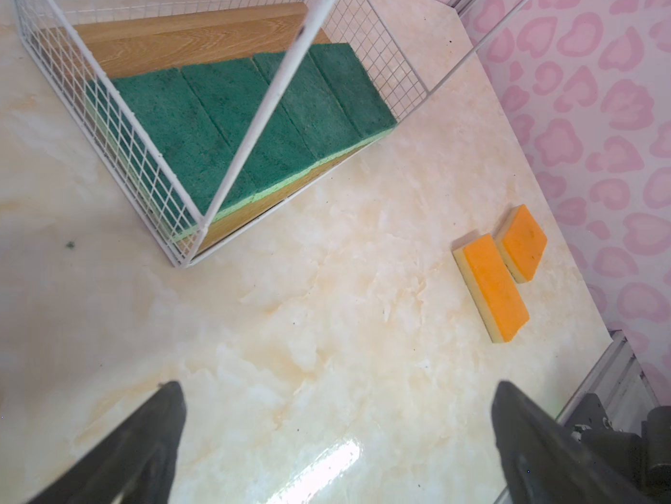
Question: how to center the jaws on the green sponge near x=335, y=60? left or right, up or down, how much
In inches, please. Round it. Format: JSON Positive means right and up.
Answer: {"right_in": 0, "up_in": 3}

Question: Relative to my gripper, is the orange-topped sponge near x=493, y=288 on the left or the right? Format: JSON
Answer: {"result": "right"}

Question: How much approach distance remains between the fingertips and the green sponge near x=335, y=60? In inches, please. Round it. Format: JSON
Answer: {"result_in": 14}

Question: What's the remaining forward stroke to the orange-topped sponge near x=493, y=288? In inches, please. Round it. Format: JSON
Answer: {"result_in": 10}

